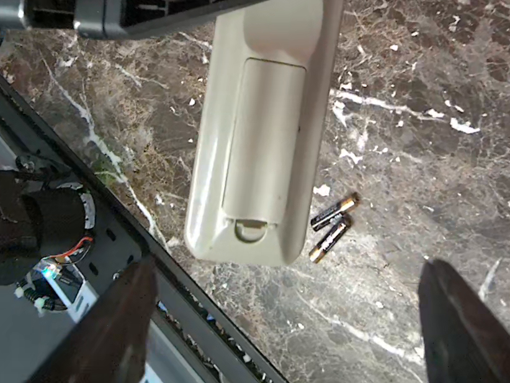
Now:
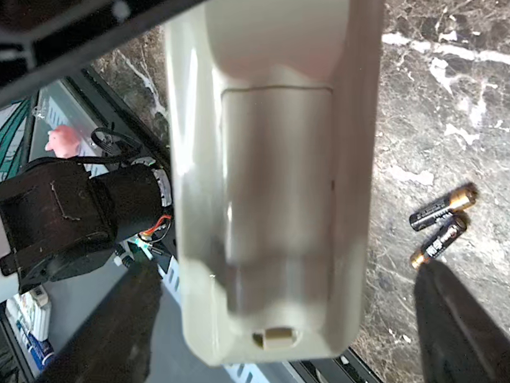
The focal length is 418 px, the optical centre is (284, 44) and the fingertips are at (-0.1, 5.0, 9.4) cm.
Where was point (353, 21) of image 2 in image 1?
[322, 32]
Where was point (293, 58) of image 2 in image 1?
[288, 47]
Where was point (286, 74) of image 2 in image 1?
[283, 56]
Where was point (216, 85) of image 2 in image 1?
[243, 55]
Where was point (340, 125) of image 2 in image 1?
[307, 92]
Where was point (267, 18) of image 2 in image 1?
[277, 24]
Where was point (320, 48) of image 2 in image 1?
[303, 44]
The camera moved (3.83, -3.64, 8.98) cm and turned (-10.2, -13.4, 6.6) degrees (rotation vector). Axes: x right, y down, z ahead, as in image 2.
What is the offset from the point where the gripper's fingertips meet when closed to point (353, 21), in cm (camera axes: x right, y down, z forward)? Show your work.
Match in image 1: (322, 32)
Lens distortion: small
Without the rotation = (322, 32) rotated by (10.2, 13.4, -6.6) degrees = (420, -57)
Disparity in y = -57 − 21 = -78 px
Pixels from centre = -57 − 44 = -101 px
Depth = (focal length × move down − pixels from centre × move ahead) ÷ disparity = (418 × (-3.64) − (-101) × 8.98) ÷ (-78) = (-1521.52 − (-906.98)) ÷ (-78) = -614.54 ÷ (-78) = 7.9 cm
Right of the camera = (x − centre x) × depth ÷ focal length = (353 − 284) × 7.9 ÷ 418 = 1.3 cm
Down from the camera = (y − centre y) × depth ÷ focal length = (21 − 44) × 7.9 ÷ 418 = -0.4 cm
Offset = (right, down, depth) − fingertips = (1.3, -0.4, 7.9) − (-0.1, 5.0, 9.4) = (1.4, -5.4, -1.5) cm
Is that point where the fingertips would close? no
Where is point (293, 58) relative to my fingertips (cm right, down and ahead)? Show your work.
Match in image 1: (288, 47)
Lens distortion: small
Without the rotation = (288, 47) rotated by (10.2, 13.4, -6.6) degrees = (385, -36)
Disparity in y = -36 − 58 = -94 px
Pixels from centre = -36 − 44 = -80 px
Depth = (focal length × move down − pixels from centre × move ahead) ÷ disparity = (418 × (-3.64) − (-80) × 8.98) ÷ (-94) = (-1521.52 − (-718.4)) ÷ (-94) = -803.12 ÷ (-94) = 8.5 cm
Right of the camera = (x − centre x) × depth ÷ focal length = (293 − 284) × 8.5 ÷ 418 = 0.2 cm
Down from the camera = (y − centre y) × depth ÷ focal length = (58 − 44) × 8.5 ÷ 418 = 0.3 cm
Offset = (right, down, depth) − fingertips = (0.2, 0.3, 8.5) − (-0.1, 5.0, 9.4) = (0.3, -4.7, -0.9) cm
Is that point where the fingertips would close? no
